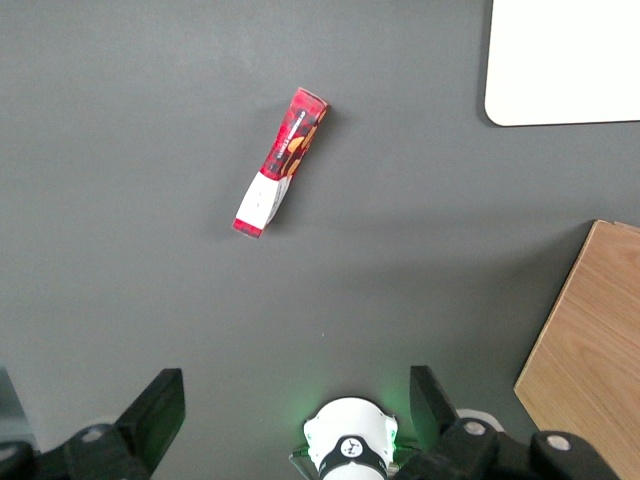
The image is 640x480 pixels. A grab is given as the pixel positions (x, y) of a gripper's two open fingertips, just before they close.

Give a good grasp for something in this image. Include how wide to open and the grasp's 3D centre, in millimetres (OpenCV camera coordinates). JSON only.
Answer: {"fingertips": [[258, 158], [293, 177]], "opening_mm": 55, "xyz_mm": [-65, -108, 543]}

